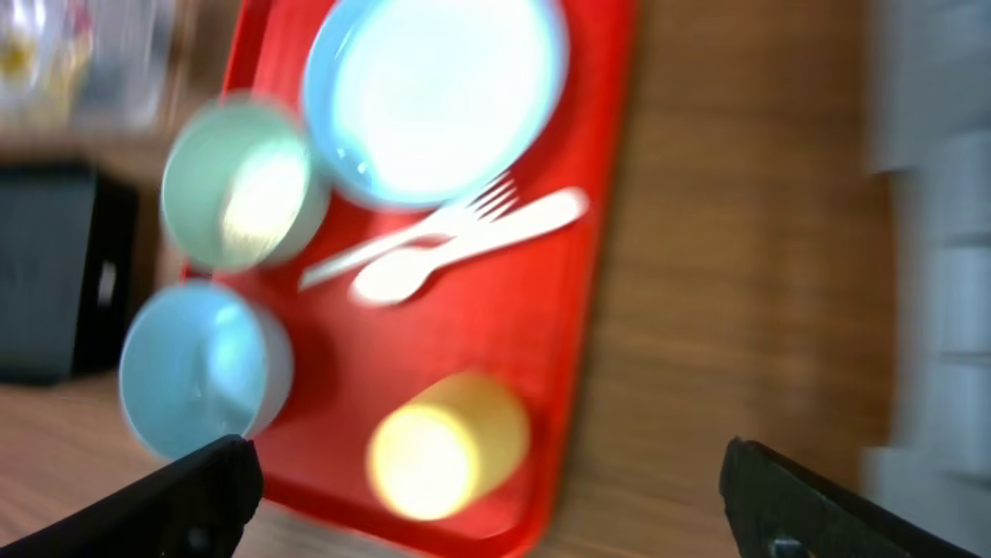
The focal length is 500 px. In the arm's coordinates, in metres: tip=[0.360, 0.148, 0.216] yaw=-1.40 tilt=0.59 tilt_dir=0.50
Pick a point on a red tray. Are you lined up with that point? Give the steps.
Red tray: pixel (493, 320)
Where the gripper would land: (568, 379)
Offset right in the picture ≈ -0.048 m
Offset up in the picture ≈ 0.037 m
Picture right, in the arm's axes = (cos(yaw), sin(yaw)) = (cos(-1.40), sin(-1.40)) = (0.170, -0.985)
Picture up, in the arm's axes = (-sin(yaw), cos(yaw)) = (0.985, 0.170)
Move = offset right · picture right + offset up · picture up = -0.048 · (0.170, -0.985) + 0.037 · (0.985, 0.170) = (0.028, 0.054) m
Target = tip + move = (0.360, 0.148) + (0.028, 0.054) = (0.388, 0.202) m
Length of the move = √(0.028² + 0.054²) = 0.061 m
Lined up (within 0.02 m)? 0.061 ≥ 0.02, so no
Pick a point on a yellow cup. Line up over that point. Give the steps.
Yellow cup: pixel (449, 448)
Where the gripper would land: (568, 379)
Offset right in the picture ≈ -0.050 m
Offset up in the picture ≈ -0.028 m
Picture right, in the arm's axes = (cos(yaw), sin(yaw)) = (cos(-1.40), sin(-1.40)) = (0.170, -0.985)
Picture up, in the arm's axes = (-sin(yaw), cos(yaw)) = (0.985, 0.170)
Move = offset right · picture right + offset up · picture up = -0.050 · (0.170, -0.985) + (-0.028) · (0.985, 0.170) = (-0.036, 0.044) m
Target = tip + move = (0.360, 0.148) + (-0.036, 0.044) = (0.324, 0.192) m
Length of the move = √((-0.036)² + 0.044²) = 0.057 m
Lined up to begin with (within 0.02 m)? 0.057 ≥ 0.02, so no
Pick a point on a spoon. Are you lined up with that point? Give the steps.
Spoon: pixel (394, 276)
Where the gripper would land: (568, 379)
Offset right in the picture ≈ -0.115 m
Offset up in the picture ≈ 0.065 m
Picture right, in the arm's axes = (cos(yaw), sin(yaw)) = (cos(-1.40), sin(-1.40)) = (0.170, -0.985)
Picture up, in the arm's axes = (-sin(yaw), cos(yaw)) = (0.985, 0.170)
Move = offset right · picture right + offset up · picture up = -0.115 · (0.170, -0.985) + 0.065 · (0.985, 0.170) = (0.044, 0.124) m
Target = tip + move = (0.360, 0.148) + (0.044, 0.124) = (0.404, 0.272) m
Length of the move = √(0.044² + 0.124²) = 0.132 m
Lined up (within 0.02 m)? 0.132 ≥ 0.02, so no
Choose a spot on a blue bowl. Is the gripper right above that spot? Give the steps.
Blue bowl: pixel (483, 154)
Where the gripper would land: (568, 379)
Offset right in the picture ≈ -0.055 m
Offset up in the picture ≈ 0.148 m
Picture right, in the arm's axes = (cos(yaw), sin(yaw)) = (cos(-1.40), sin(-1.40)) = (0.170, -0.985)
Picture up, in the arm's axes = (-sin(yaw), cos(yaw)) = (0.985, 0.170)
Move = offset right · picture right + offset up · picture up = -0.055 · (0.170, -0.985) + 0.148 · (0.985, 0.170) = (0.136, 0.079) m
Target = tip + move = (0.360, 0.148) + (0.136, 0.079) = (0.496, 0.227) m
Length of the move = √(0.136² + 0.079²) = 0.157 m
Lined up (within 0.02 m)? 0.157 ≥ 0.02, so no
